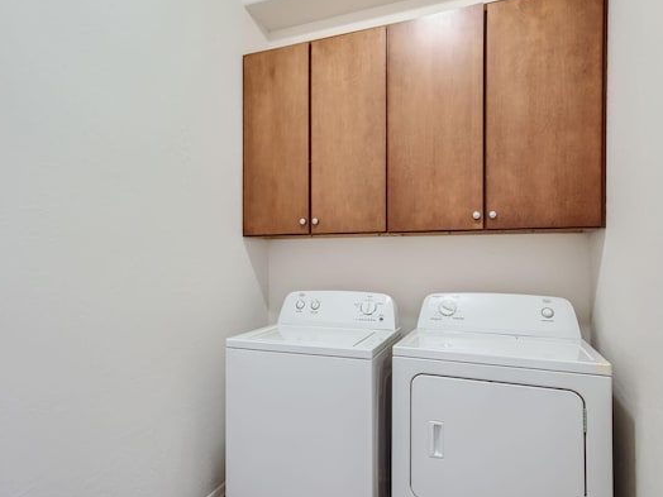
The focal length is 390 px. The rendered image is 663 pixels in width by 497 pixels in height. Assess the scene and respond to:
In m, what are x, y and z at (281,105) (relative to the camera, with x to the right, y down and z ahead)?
(-0.25, -0.72, 1.95)

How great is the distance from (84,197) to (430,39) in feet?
4.92

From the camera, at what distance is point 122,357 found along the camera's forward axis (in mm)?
1300

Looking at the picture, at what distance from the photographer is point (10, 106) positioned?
0.98 m

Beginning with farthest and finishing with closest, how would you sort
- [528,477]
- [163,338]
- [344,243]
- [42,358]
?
[344,243] > [163,338] > [528,477] > [42,358]

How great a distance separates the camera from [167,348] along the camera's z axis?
4.90 feet

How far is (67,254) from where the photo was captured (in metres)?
1.12

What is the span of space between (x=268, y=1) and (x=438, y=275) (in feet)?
5.32

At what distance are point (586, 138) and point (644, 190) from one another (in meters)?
0.45

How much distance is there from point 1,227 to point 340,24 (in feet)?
6.16

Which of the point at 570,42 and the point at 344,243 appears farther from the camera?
the point at 344,243

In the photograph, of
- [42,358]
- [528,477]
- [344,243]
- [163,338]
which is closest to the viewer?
[42,358]

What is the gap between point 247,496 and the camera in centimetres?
154

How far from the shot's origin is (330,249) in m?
2.19

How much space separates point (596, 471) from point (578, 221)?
2.74ft

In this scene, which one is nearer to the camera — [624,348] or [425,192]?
[624,348]

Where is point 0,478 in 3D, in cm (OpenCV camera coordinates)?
(-83, 58, 96)

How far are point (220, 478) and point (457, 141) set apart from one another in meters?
1.84

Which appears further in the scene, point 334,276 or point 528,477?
point 334,276

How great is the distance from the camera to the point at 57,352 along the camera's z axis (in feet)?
3.58

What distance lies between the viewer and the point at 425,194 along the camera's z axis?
67.8 inches

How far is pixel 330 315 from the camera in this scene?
6.37 ft

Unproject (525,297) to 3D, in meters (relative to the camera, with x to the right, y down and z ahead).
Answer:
(0.82, 0.21, 1.72)
